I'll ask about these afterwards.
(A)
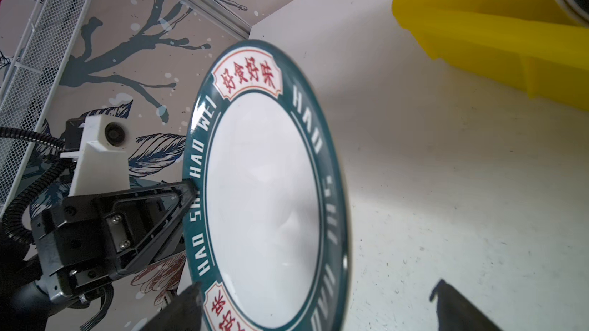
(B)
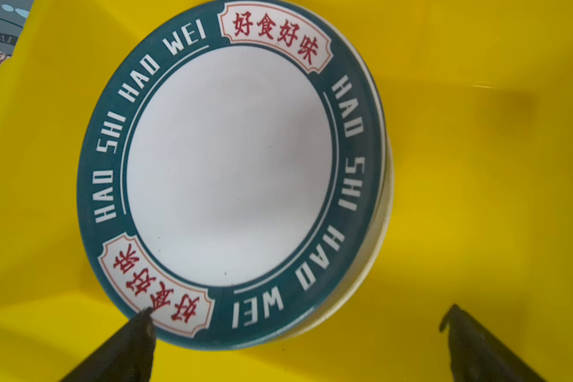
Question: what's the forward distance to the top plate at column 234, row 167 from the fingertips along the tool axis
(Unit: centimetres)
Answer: Around 9.7 cm

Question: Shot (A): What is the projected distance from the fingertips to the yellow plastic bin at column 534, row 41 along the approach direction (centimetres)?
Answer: Around 8.1 cm

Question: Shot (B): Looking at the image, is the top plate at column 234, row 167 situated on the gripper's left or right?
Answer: Left

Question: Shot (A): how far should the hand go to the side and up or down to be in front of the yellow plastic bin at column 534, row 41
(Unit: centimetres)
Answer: 11.9 cm right; 8.2 cm up

